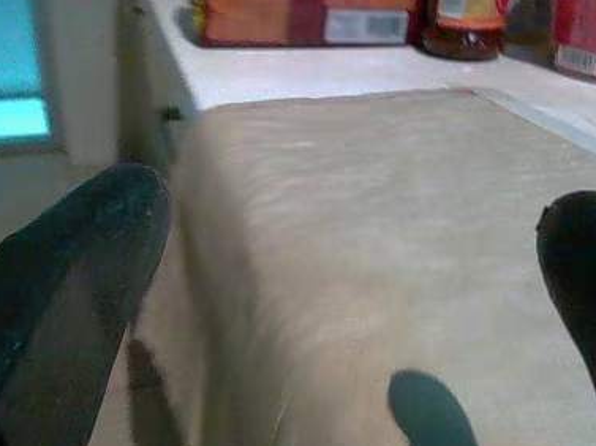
1. Is the point at [304, 43] nearer to the camera than the point at [513, 84], or the other way round?
The point at [513, 84].
2. What is the true 3D distance from the point at [470, 238] to the point at [226, 301]? I need it in cm. Roughly is fine.
Approx. 9 cm.
3. Is the point at [220, 87] nearer to the point the photo was taken from than the point at [407, 212]?
No.
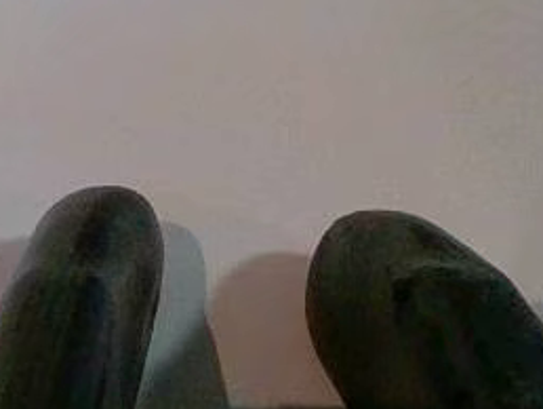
4. Is the point at [360, 7] nearer to the camera than the point at [5, 159], or the other way round?
The point at [5, 159].
5. What is the true 3D distance from the point at [360, 7] to the point at [51, 83]? I need it in cm. Roughly is fine.
Approx. 5 cm.
6. Is the point at [417, 135] nearer to the point the photo was taken from than the point at [373, 319]?
No.
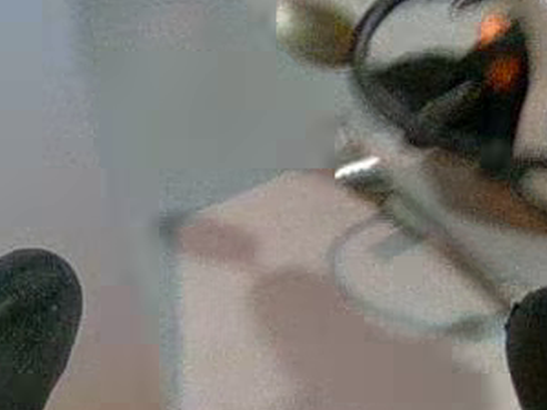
7. Is the point at [509, 335] nearer to the camera than the point at [485, 222], or the other way round?
The point at [509, 335].
8. What is the true 3D distance from the point at [493, 32] to the point at [193, 244]? I need it in cm. Roughly is fine.
Approx. 19 cm.
9. Is the point at [193, 244] nearer to the point the photo was taken from than the point at [476, 368]?
No.
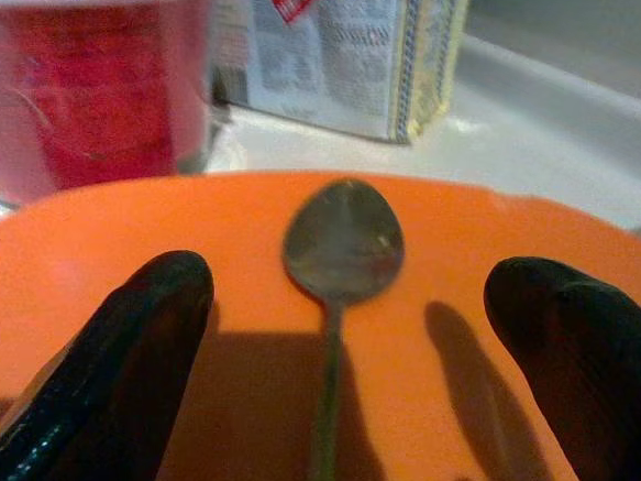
10. Is the point at [356, 74] nearer to the camera than the point at [2, 266], or the other way round?
The point at [2, 266].
11. What is the true 3D distance from the point at [140, 282] to the point at [365, 183]? I need it in cm. Roughly is fine.
Approx. 10 cm.
12. Is the point at [365, 183] nearer to the point the photo was taken from than the point at [575, 360]?
No.
